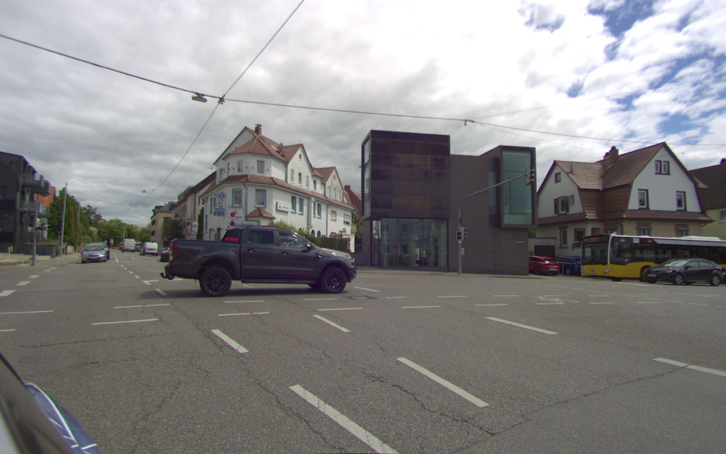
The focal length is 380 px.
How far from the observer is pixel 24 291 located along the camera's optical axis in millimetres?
10398

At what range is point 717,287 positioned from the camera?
19708 mm

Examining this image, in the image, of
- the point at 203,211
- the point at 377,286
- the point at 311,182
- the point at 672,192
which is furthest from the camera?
the point at 203,211

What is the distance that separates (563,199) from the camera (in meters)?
35.3

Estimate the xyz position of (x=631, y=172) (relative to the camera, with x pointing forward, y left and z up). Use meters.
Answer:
(31.67, -22.98, 4.34)

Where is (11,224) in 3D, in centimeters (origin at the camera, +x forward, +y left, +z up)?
(3680, 3379, 10)

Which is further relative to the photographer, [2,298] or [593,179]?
[593,179]

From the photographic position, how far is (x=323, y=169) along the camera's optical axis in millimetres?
52531

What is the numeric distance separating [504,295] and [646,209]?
87.9 feet

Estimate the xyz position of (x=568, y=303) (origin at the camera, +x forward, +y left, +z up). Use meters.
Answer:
(10.60, -5.95, -2.11)

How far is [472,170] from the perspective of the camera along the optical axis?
94.8 ft

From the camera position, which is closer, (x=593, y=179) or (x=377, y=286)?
(x=377, y=286)

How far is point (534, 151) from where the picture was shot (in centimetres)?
2929

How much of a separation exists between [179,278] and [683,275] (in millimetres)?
24773

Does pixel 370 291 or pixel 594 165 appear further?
pixel 594 165

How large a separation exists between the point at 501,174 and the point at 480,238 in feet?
16.7

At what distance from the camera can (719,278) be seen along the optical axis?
68.9 ft

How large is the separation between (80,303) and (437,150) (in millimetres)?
24071

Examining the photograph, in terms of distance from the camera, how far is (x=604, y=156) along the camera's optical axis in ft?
123

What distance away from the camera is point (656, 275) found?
21.1m

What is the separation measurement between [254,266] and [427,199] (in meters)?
19.6

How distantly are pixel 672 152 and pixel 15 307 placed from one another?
4153 cm

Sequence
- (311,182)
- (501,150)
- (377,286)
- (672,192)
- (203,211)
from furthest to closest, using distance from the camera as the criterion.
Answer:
(203,211) → (311,182) → (672,192) → (501,150) → (377,286)
